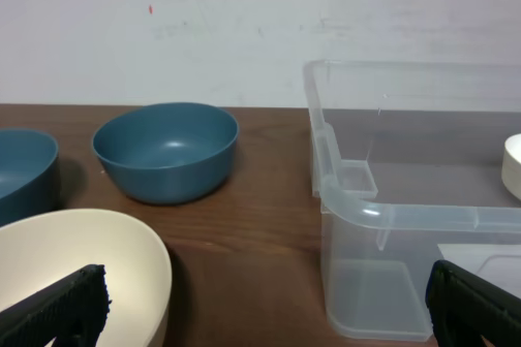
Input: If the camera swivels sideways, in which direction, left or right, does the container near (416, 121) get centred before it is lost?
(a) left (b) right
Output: b
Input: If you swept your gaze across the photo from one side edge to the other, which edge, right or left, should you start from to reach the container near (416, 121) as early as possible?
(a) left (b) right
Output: b
